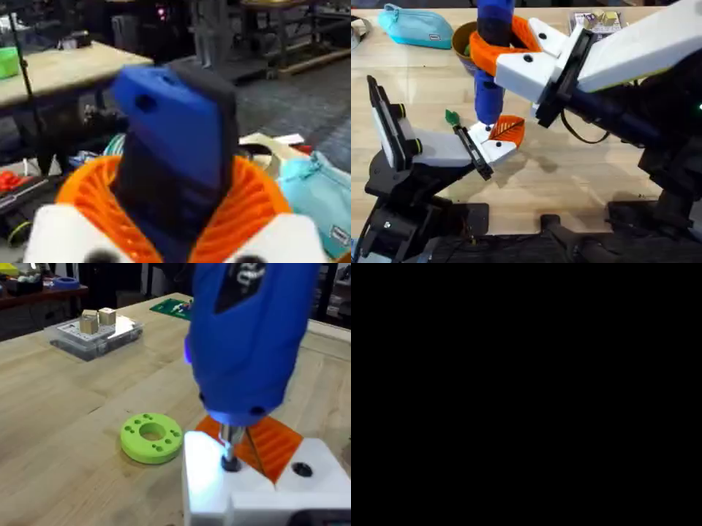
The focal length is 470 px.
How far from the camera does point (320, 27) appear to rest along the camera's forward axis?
12.213 feet

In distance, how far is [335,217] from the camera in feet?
1.918

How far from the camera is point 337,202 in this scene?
1.950 feet

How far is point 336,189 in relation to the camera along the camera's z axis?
0.608 m

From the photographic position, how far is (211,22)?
11.686 ft

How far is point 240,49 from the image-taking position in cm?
383.6

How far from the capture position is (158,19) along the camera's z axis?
147.38 inches

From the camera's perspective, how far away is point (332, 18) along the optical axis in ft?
12.101

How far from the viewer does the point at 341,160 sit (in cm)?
218.3
